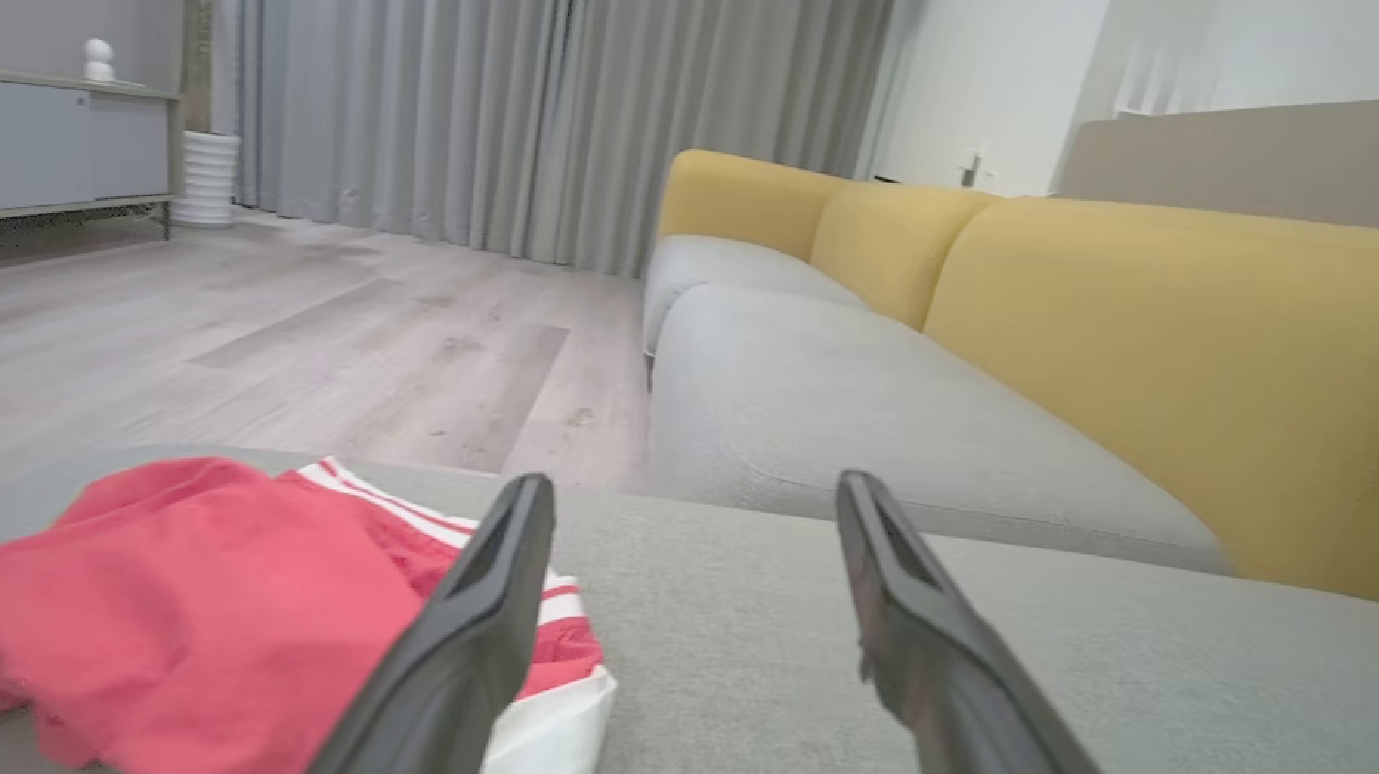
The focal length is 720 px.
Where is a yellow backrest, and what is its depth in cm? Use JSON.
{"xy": [1357, 381], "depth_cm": 68.8}
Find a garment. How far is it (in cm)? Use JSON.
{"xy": [188, 622], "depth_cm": 19.9}
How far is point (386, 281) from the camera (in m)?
2.561
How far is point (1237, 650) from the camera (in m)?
0.412
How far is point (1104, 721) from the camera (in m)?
0.319
